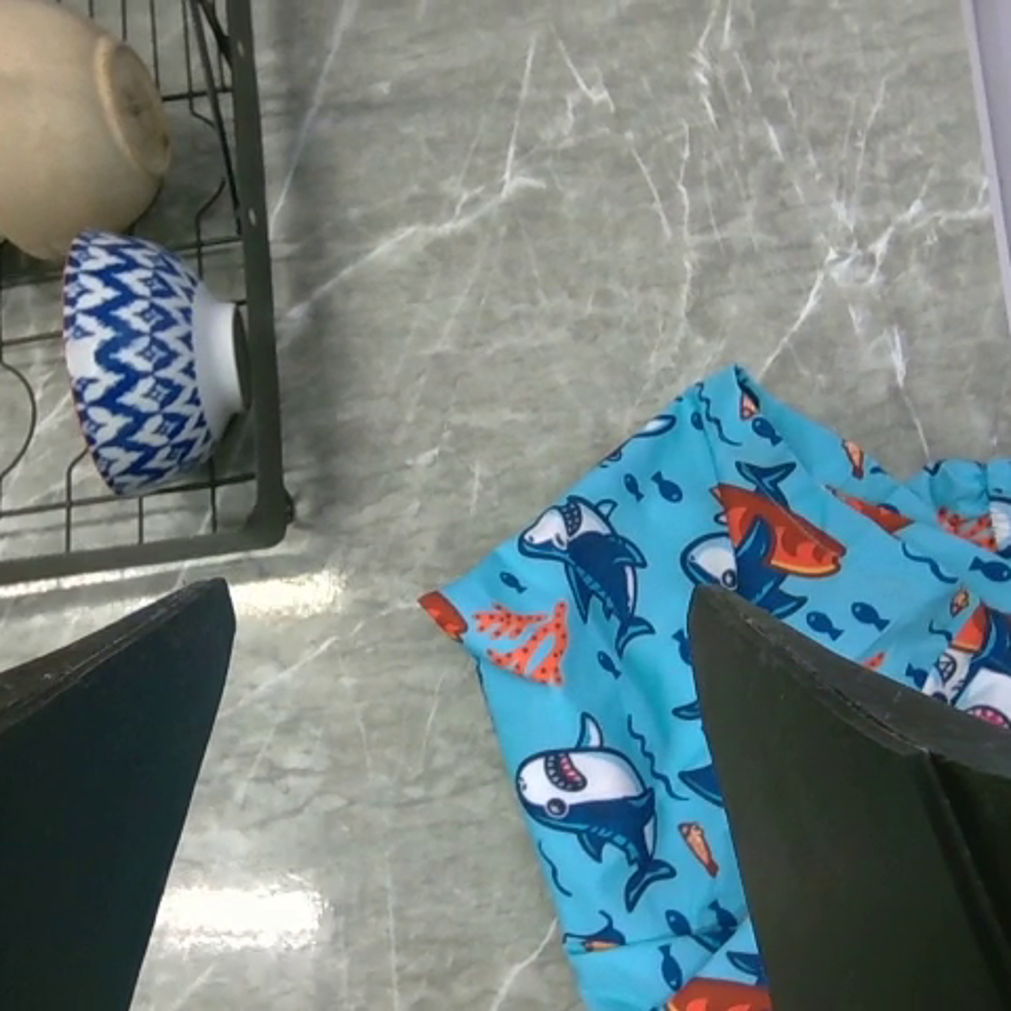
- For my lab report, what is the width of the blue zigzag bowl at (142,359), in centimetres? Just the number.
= 6.7
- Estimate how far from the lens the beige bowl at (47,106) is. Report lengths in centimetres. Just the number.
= 34.6
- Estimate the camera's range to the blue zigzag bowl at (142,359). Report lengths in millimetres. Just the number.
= 318
